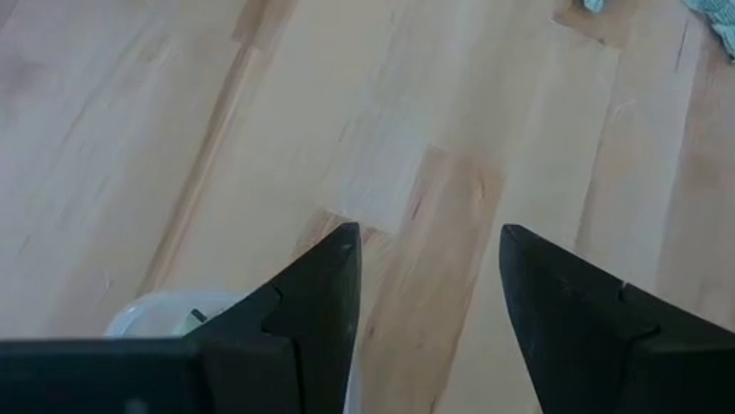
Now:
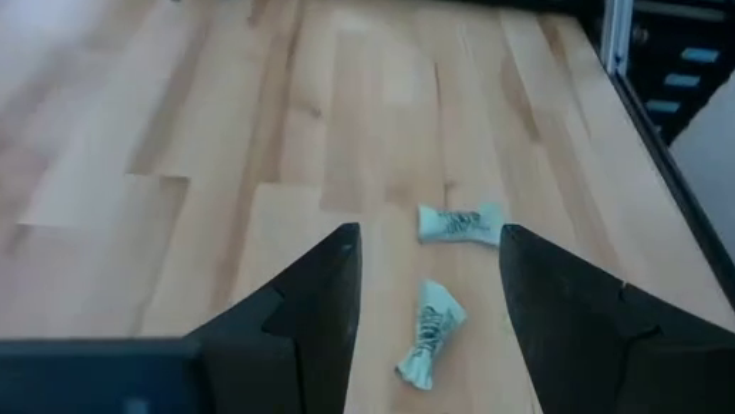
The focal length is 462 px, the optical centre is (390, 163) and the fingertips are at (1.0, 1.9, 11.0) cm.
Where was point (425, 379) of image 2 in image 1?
[597, 1]
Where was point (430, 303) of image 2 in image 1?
out of view
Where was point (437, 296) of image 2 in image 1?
out of view
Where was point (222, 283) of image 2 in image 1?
out of view
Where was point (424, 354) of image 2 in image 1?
out of view
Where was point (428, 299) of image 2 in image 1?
out of view
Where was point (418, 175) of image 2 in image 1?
out of view
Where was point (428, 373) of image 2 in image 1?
out of view
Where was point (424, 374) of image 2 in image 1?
out of view
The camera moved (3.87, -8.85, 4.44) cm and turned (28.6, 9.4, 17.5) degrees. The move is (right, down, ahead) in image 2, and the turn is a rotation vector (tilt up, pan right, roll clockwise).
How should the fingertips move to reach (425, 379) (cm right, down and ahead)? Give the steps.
Same point in image 1: (597, 1)
Lens distortion: small
Corrected for the turn = (597, 1) rotated by (-28.6, -9.4, -17.5) degrees = (483, 200)
Shift in y = 200 - 379 = -179 px
Pixels from centre = 200 - 163 = 37 px
Depth = (focal length * move down - pixels from centre * move ahead) / shift = (462 * (-8.85) - 37 * 4.44) / (-179) = (-4088.7 - 164.28) / (-179) = -4252.98 / (-179) = 23.8 cm
Right of the camera = (x - centre x) * depth / focal length = (425 - 390) * 23.8 / 462 = 1.8 cm
Down from the camera = (y - centre y) * depth / focal length = (379 - 163) * 23.8 / 462 = 11.1 cm
From the fingertips = (right, down, depth) - fingertips = (1.8, 11.1, 23.8) - (1.0, 1.9, 11.0) = (0.8, 9.2, 12.8) cm
Between the fingers? no
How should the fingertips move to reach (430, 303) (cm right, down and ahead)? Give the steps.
Same point in image 1: out of view, so can't triangulate
Depth ~ 26.1 cm
Right of the camera = (x - centre x) * depth / focal length = (430 - 390) * 26.1 / 462 = 2.3 cm
Down from the camera = (y - centre y) * depth / focal length = (303 - 163) * 26.1 / 462 = 7.9 cm
From the fingertips = (right, down, depth) - fingertips = (2.3, 7.9, 26.1) - (1.0, 1.9, 11.0) = (1.3, 6.0, 15.1) cm
Between the fingers? no
